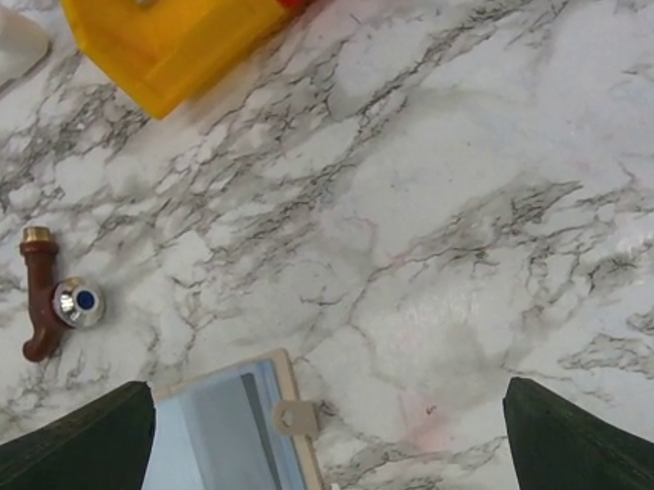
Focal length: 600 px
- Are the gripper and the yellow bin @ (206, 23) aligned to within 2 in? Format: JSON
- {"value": false}
